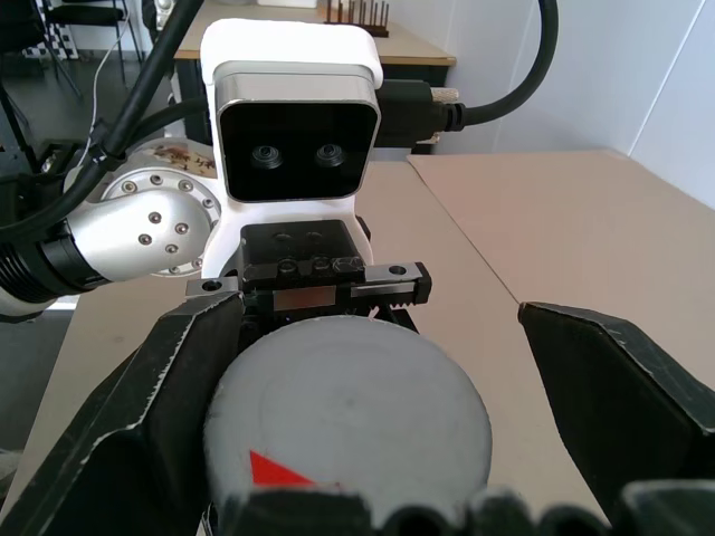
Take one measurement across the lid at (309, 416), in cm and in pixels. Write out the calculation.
Physical span ≈ 4.7 cm
Edges: (208, 410), (490, 429)
Span in the image = √((490 − 208)² + (429 − 410)²) = 283 px
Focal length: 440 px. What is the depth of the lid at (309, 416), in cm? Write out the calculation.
Depth = focal length × physical span / span in the image = 440 × 4.7 / 283 = 7.3 cm
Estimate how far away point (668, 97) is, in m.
0.674
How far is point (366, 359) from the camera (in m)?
0.081
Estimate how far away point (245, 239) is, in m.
0.141
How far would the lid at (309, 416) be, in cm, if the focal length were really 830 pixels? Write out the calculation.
Depth = focal length × physical span / span in the image = 830 × 4.7 / 283 = 13.8 cm
